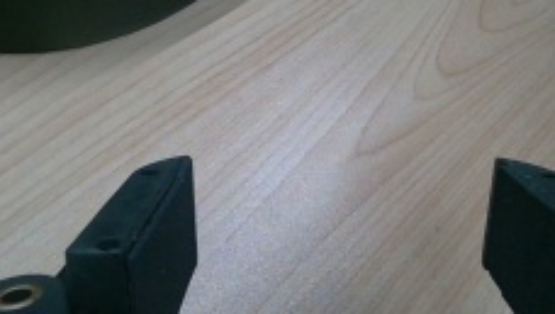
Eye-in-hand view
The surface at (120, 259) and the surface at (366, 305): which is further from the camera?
the surface at (366, 305)
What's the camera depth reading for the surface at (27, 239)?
about 0.142 m
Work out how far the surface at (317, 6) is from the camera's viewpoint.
about 0.200 m
